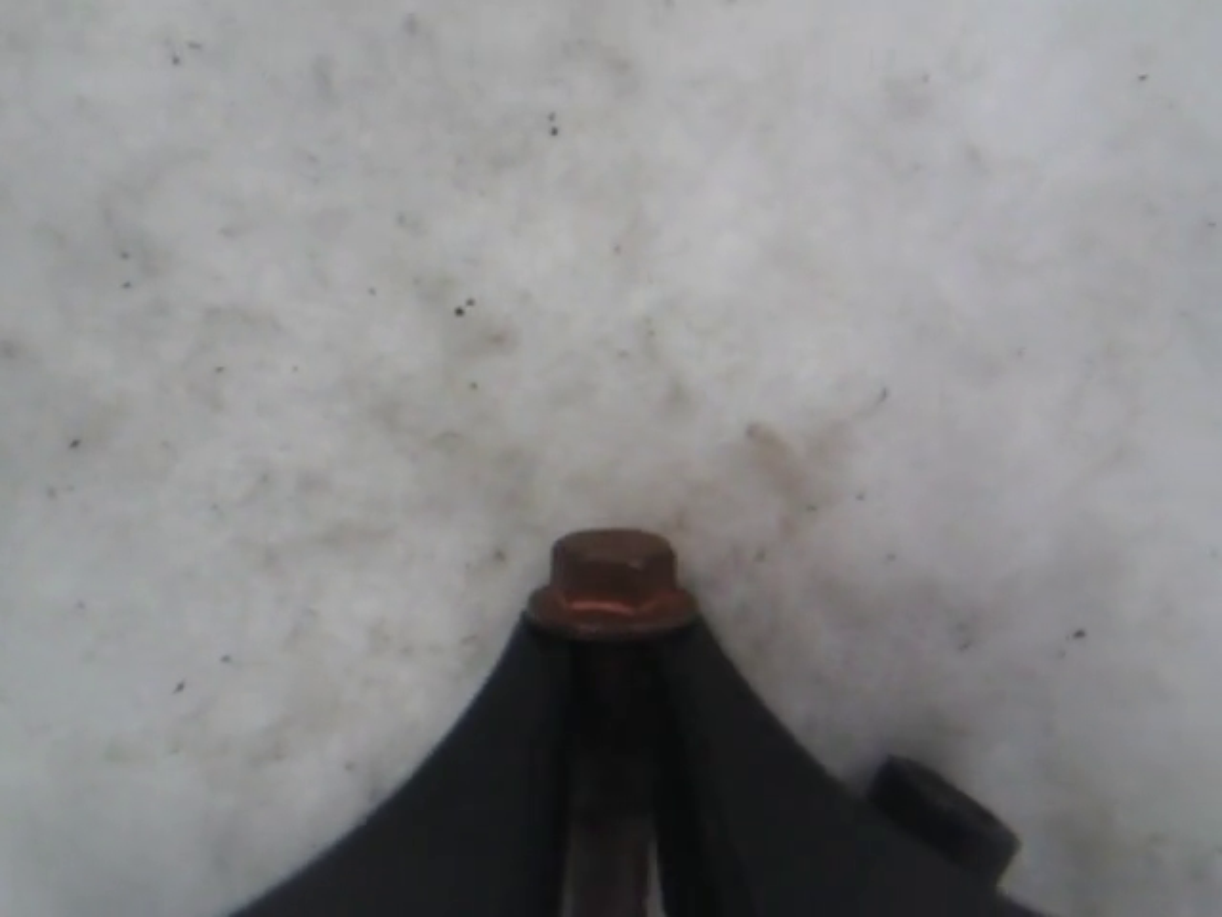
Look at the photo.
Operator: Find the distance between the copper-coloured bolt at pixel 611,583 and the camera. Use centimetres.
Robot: 10.9 cm
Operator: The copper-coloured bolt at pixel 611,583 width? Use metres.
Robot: 0.017 m
